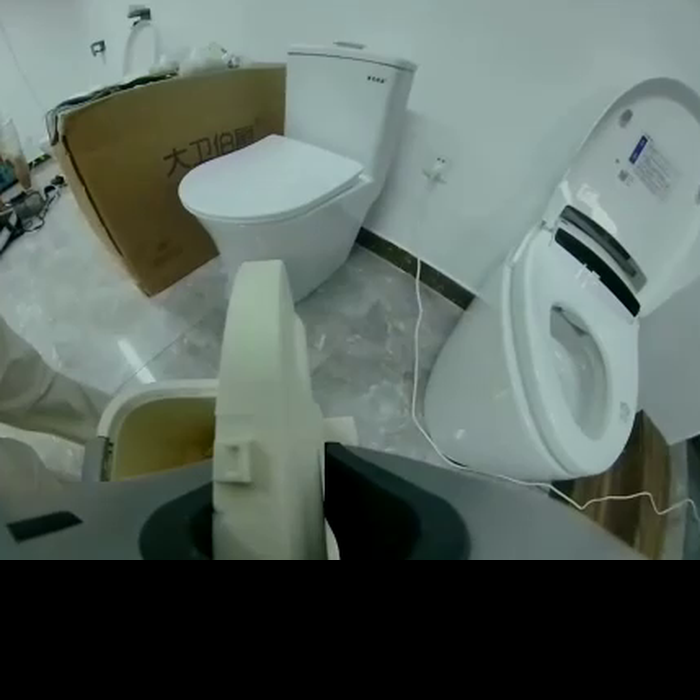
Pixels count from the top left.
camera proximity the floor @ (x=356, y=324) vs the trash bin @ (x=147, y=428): The trash bin.
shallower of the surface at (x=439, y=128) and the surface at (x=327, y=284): The surface at (x=439, y=128).
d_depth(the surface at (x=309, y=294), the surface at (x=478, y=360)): 39.5 cm.
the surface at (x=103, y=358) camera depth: 50.5 cm.
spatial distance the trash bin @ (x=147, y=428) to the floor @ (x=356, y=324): 67.4 cm.
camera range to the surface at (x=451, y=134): 70.2 cm.
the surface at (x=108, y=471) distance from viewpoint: 13.1 cm.
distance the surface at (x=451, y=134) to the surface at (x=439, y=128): 3.9 cm.
